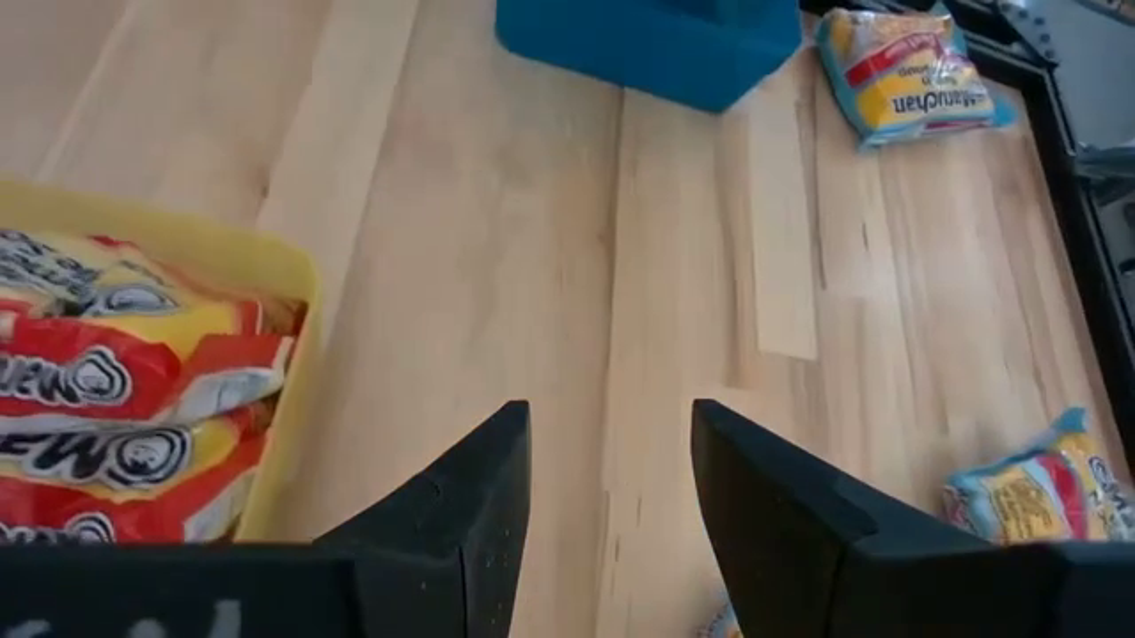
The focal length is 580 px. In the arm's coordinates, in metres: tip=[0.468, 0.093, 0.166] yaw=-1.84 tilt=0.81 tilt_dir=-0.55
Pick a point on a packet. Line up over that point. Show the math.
Packet: at (912, 94)
Spot straight below the gripper: (482, 506)
Gap right in the image ≈ 0.282 m
Gap up in the image ≈ 0.284 m
Image right, in the arm's axes = (cos(yaw), sin(yaw)) = (cos(-1.84), sin(-1.84)) = (-0.266, -0.964)
Image up, in the arm's axes = (-sin(yaw), cos(yaw)) = (0.964, -0.266)
Move = gap right × image right + gap up × image up = 0.282 × (-0.266, -0.964) + 0.284 × (0.964, -0.266) = (0.199, -0.347) m
New position = tip + move = (0.468, 0.093) + (0.199, -0.347) = (0.667, -0.254) m
Distance to move = √(0.199² + (-0.347)²) = 0.400 m
Lined up before the move (within 0.02 m)? 0.400 ≥ 0.02, so no
